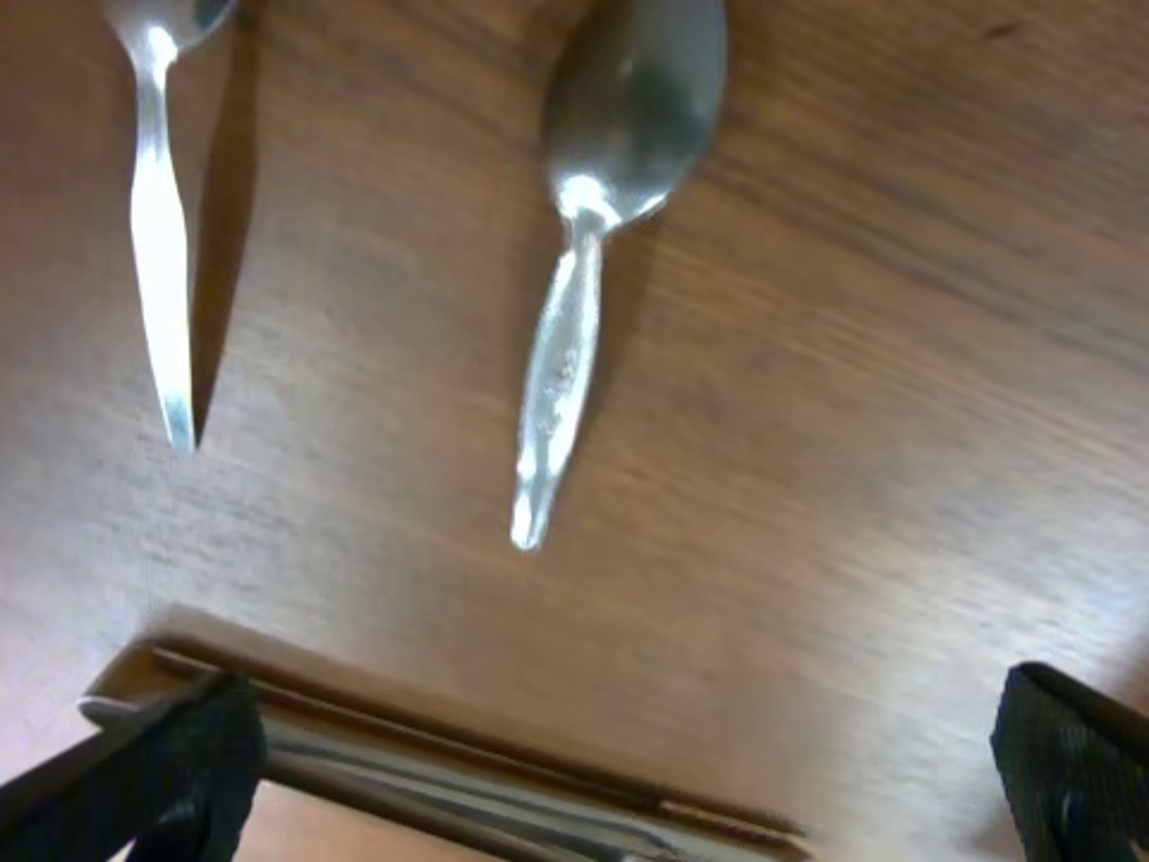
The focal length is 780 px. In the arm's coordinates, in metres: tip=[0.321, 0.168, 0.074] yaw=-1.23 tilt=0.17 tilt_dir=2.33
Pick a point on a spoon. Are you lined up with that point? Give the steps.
Spoon: at (635, 96)
Spot straight below the gripper: (694, 399)
Offset right in the image ≈ -0.011 m
Offset up in the image ≈ 0.061 m
Image right, in the arm's axes = (cos(yaw), sin(yaw)) = (cos(-1.23), sin(-1.23)) = (0.334, -0.942)
Image up, in the arm's axes = (-sin(yaw), cos(yaw)) = (0.942, 0.334)
Move = offset right × image right + offset up × image up = -0.011 × (0.334, -0.942) + 0.061 × (0.942, 0.334) = (0.054, 0.031) m
Target = tip + move = (0.321, 0.168) + (0.054, 0.031) = (0.375, 0.199) m
Length of the move = √(0.054² + 0.031²) = 0.062 m
Lined up (within 0.02 m)? 0.062 ≥ 0.02, so no
